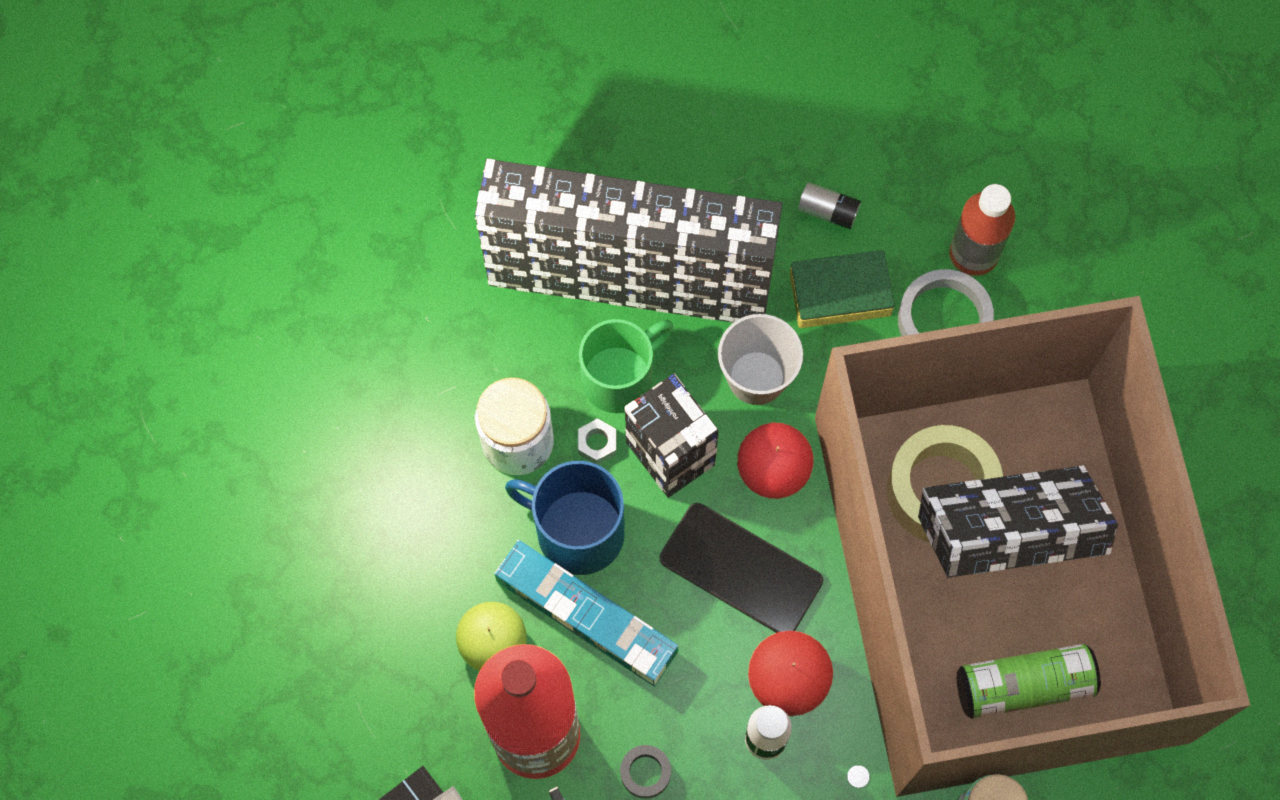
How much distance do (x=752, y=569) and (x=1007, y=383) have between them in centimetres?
32.9

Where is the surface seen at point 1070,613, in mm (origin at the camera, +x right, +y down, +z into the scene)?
(438, 217, 2134)

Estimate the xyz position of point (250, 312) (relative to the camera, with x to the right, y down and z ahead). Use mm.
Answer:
(-416, -93, 2242)

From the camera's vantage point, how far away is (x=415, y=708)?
2.109 m

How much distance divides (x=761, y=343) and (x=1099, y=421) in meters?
0.362

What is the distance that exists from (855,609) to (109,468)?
0.787 metres

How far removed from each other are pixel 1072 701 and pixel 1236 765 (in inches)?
6.76

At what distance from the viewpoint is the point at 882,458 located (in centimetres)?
218.6

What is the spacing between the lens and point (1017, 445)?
2.190m

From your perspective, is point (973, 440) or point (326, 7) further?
point (326, 7)

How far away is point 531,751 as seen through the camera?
6.295ft

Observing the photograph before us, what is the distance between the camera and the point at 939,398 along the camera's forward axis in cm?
218.4

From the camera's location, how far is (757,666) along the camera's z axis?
2057mm

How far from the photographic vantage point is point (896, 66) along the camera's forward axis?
233.0 centimetres

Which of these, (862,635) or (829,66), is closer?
(862,635)

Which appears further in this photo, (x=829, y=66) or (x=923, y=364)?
(x=829, y=66)

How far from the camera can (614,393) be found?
2.142 meters

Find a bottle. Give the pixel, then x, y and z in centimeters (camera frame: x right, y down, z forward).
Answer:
(528, 710), at (-9.7, 27.1, 183.5)

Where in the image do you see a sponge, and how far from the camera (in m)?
(841, 289), 2.215 m
